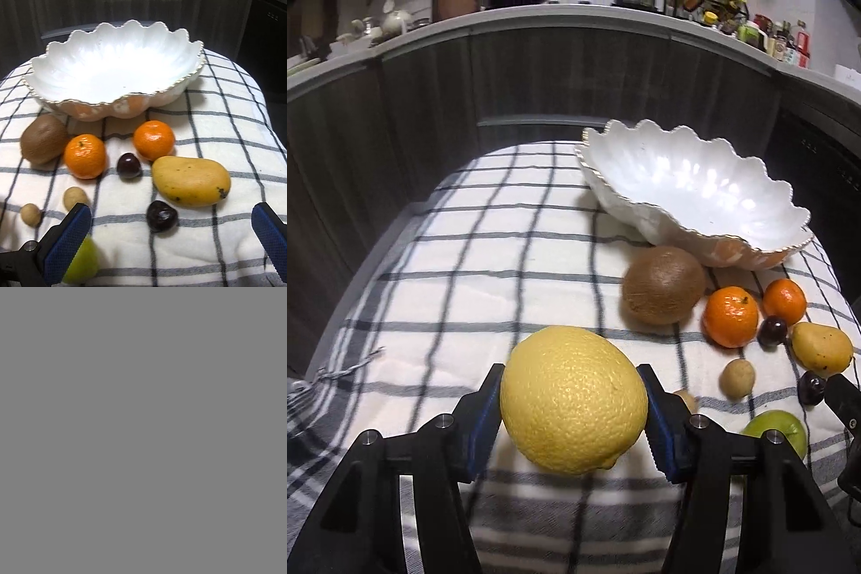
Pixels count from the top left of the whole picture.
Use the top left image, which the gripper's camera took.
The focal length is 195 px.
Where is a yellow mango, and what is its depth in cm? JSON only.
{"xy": [190, 180], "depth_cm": 16.9}
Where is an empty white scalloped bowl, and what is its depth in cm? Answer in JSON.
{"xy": [114, 72], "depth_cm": 32.4}
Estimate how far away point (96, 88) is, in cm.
28.9
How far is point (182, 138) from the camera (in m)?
0.245
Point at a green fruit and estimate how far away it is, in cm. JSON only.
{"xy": [82, 261], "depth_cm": 11.1}
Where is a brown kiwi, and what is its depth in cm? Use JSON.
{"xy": [43, 143], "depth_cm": 17.5}
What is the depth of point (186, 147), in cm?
23.5
